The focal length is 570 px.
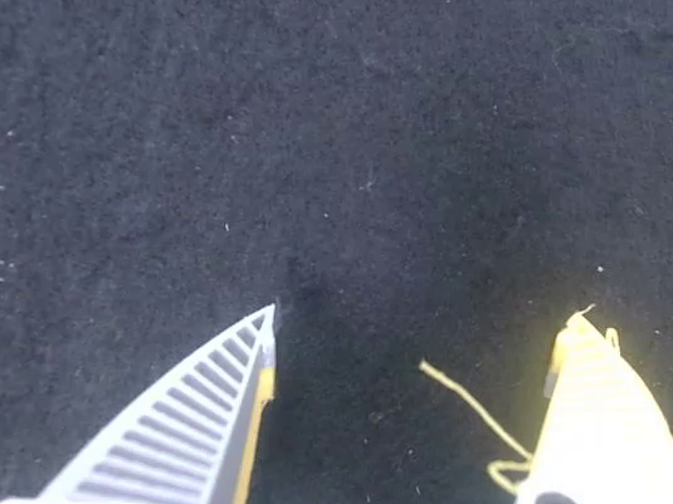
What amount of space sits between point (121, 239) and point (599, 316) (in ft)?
0.465

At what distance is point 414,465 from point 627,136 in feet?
0.421

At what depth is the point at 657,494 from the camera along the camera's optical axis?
78mm

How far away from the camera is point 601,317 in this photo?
0.178 metres

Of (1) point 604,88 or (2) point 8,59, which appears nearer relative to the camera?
(2) point 8,59

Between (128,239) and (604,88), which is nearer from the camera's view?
(128,239)

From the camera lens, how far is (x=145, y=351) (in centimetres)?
14.3

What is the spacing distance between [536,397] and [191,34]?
14.4cm

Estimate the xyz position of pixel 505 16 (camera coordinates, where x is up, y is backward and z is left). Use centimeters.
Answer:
(7.7, -18.7, -5.5)

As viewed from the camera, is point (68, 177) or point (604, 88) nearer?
point (68, 177)

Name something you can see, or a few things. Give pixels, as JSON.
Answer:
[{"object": "loose yellow thread", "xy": [474, 409]}]

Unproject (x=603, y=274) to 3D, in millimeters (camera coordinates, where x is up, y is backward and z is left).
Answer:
(-7, -180, -84)

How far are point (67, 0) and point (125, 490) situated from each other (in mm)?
130

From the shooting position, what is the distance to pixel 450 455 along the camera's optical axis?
0.159 meters

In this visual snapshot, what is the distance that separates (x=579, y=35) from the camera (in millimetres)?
192

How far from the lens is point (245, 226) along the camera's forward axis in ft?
0.507

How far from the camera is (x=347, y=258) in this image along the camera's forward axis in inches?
6.30

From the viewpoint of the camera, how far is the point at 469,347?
0.165 metres
